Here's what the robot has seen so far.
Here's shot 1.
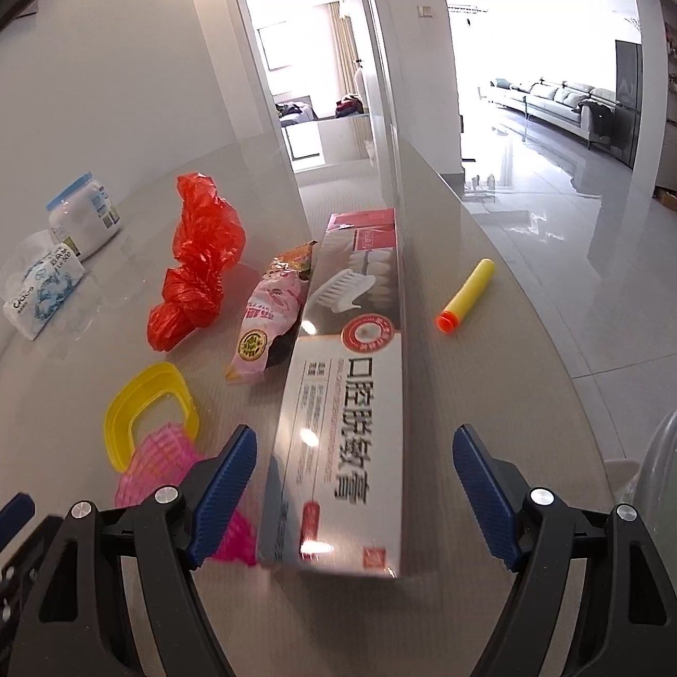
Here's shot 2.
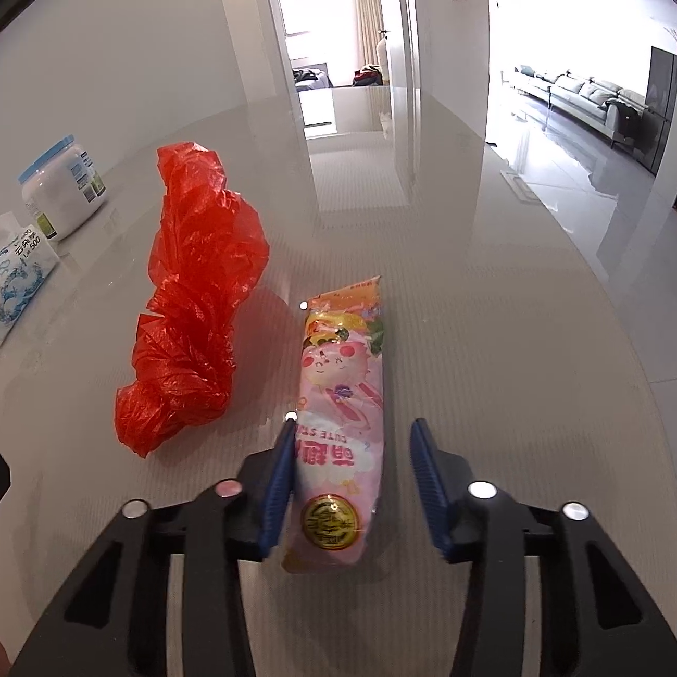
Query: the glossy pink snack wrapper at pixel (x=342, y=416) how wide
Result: 3.2 cm
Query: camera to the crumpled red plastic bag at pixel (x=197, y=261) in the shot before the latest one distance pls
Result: 20.9 cm
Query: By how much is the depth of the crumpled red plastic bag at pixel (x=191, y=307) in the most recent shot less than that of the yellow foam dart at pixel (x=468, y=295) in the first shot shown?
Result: 7.7 cm
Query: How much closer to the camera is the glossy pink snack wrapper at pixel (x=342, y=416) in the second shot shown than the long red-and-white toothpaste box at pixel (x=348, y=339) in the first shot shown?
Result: 3.8 cm
